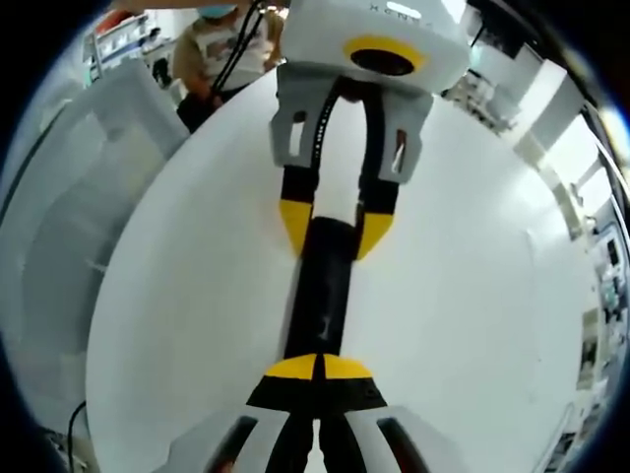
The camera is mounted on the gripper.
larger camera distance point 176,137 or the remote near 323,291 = point 176,137
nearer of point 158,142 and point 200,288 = point 200,288
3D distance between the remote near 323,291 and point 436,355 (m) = 0.12
